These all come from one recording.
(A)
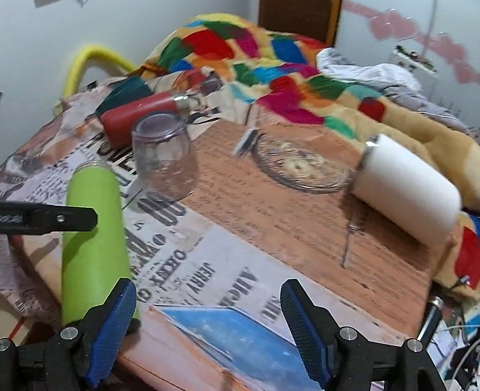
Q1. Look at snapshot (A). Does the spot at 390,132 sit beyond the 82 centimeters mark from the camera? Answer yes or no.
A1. no

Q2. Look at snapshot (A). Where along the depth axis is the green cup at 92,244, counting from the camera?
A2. The camera is 15.6 centimeters from the green cup at 92,244.

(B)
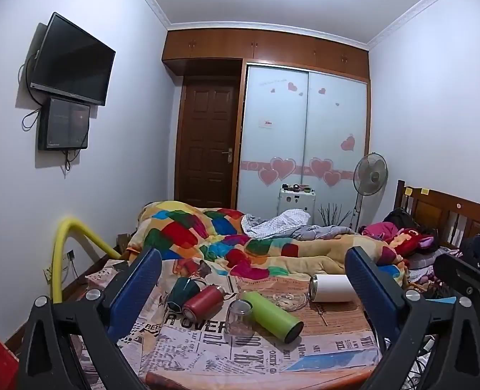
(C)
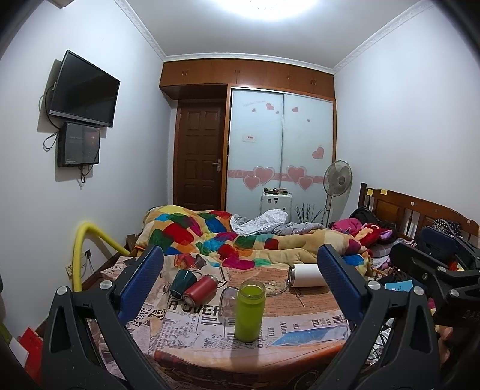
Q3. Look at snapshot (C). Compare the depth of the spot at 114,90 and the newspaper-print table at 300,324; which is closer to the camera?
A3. It looks like the newspaper-print table at 300,324 is nearer.

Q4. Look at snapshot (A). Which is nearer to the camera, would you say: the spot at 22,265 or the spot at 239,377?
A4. Closer: the spot at 239,377

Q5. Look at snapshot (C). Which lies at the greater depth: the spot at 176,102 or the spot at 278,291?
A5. the spot at 176,102

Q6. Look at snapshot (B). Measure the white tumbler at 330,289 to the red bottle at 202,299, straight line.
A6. Best guess: 34.1 centimeters.

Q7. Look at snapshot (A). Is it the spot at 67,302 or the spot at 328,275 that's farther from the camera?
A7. The more distant is the spot at 328,275.

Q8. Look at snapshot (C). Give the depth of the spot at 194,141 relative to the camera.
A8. The depth is 291.4 centimeters.

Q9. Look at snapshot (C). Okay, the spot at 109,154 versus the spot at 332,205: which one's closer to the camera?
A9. The spot at 109,154 is nearer the lens.

